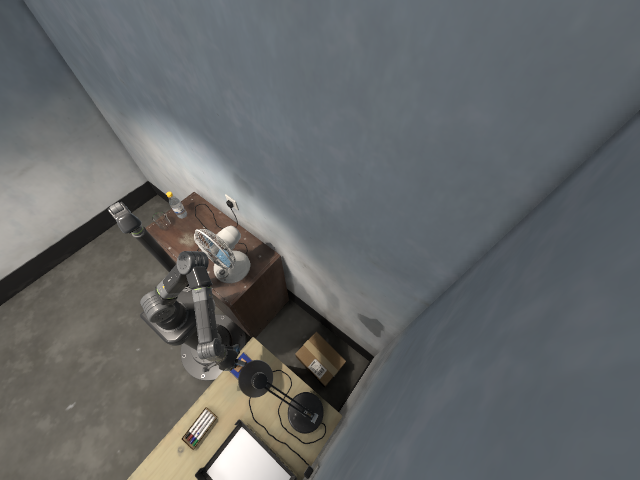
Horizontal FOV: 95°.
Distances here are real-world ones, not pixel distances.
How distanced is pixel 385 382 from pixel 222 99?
1.101 meters

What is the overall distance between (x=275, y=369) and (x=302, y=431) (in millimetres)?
300

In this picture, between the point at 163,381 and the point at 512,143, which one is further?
the point at 163,381

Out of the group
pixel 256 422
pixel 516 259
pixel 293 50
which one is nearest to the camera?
pixel 516 259

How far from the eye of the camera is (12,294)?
2.400 metres

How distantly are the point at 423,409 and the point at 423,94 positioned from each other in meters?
0.557

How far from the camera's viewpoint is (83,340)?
225.3cm

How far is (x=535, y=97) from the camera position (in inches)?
18.15

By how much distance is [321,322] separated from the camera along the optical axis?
2340mm

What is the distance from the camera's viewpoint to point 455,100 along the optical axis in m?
0.540

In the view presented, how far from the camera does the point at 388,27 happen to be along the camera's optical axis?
527 millimetres

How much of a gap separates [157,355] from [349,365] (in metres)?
1.456

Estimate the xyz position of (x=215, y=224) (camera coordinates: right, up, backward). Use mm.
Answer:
(-674, 100, -1883)

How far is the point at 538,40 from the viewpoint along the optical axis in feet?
1.358

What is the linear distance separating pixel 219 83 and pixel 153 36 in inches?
12.82

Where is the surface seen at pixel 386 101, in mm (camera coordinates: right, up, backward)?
(144, 299, -631)

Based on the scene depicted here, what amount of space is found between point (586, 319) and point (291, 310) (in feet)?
7.530

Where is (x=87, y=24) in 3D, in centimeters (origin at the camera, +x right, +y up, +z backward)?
(-103.7, 96.1, -130.3)

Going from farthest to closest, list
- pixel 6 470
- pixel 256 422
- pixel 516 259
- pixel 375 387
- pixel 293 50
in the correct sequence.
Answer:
pixel 6 470
pixel 256 422
pixel 375 387
pixel 293 50
pixel 516 259

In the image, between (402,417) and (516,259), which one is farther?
(402,417)

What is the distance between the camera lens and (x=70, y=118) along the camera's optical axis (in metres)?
2.065

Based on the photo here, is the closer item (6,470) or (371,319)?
(371,319)

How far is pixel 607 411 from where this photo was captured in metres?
0.163
